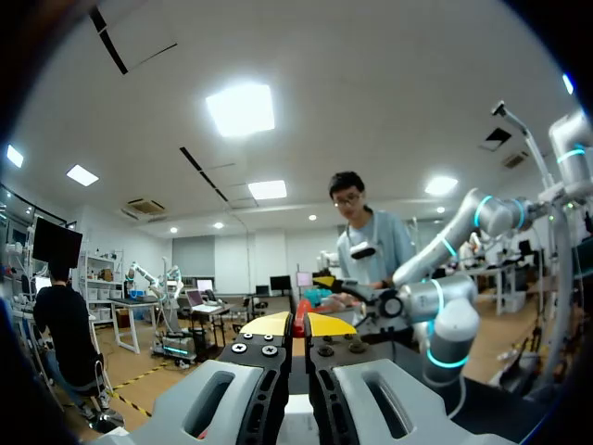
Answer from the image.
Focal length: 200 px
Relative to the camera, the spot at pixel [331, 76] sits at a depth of 1.30 metres.
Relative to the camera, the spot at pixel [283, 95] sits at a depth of 1.49 metres.
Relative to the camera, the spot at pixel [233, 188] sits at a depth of 3.13 metres.
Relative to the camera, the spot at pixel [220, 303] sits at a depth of 2.51 metres.
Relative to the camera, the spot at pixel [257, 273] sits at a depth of 4.72 metres.
